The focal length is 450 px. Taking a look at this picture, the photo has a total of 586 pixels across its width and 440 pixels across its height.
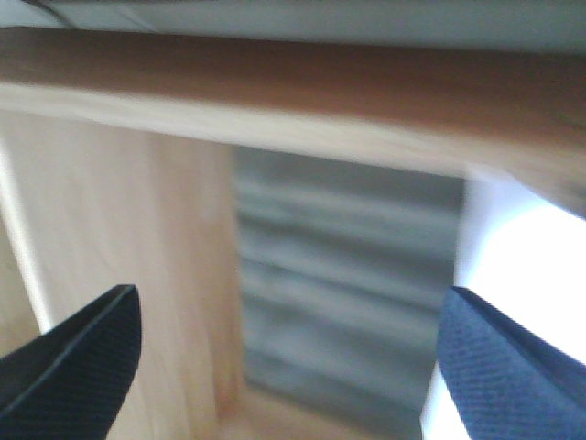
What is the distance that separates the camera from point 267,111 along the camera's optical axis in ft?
0.685

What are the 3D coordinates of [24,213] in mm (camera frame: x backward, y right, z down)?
(-325, -190, 5)

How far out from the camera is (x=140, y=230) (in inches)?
17.34

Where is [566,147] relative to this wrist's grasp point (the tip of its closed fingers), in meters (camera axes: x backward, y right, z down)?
(-0.052, 0.103, -0.052)

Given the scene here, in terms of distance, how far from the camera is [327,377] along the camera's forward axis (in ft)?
2.472

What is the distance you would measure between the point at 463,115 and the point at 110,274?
33.8cm

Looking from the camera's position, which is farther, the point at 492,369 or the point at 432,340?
the point at 432,340

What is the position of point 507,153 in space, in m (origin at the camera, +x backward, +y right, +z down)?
(-0.178, 0.084, -0.020)

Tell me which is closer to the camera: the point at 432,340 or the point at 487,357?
the point at 487,357

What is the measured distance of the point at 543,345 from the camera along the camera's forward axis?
0.088 meters

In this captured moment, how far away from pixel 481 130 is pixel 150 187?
33.4 cm

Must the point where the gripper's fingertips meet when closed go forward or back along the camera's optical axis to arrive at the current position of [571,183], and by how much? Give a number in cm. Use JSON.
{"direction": "forward", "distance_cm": 4.9}

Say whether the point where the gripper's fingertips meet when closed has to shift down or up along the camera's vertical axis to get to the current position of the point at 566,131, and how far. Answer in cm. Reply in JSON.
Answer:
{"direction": "up", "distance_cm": 6.0}

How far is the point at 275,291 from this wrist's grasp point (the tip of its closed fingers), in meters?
0.633

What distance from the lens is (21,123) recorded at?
302 mm

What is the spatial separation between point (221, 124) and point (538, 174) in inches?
5.52

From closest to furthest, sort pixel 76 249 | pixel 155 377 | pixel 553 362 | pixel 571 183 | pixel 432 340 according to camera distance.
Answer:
pixel 553 362
pixel 571 183
pixel 76 249
pixel 155 377
pixel 432 340

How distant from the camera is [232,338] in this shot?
66.6cm

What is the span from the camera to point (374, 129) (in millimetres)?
192

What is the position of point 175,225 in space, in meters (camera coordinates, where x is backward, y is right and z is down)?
(-0.489, -0.126, 0.021)

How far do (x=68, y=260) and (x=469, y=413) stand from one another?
0.345 m

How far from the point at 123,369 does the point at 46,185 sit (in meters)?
0.277

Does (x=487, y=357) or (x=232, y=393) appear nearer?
(x=487, y=357)

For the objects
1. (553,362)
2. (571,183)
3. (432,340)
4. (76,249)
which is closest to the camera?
(553,362)

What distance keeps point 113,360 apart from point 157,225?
37.5 centimetres

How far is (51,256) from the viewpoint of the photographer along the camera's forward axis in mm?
354

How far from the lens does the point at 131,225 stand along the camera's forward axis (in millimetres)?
427
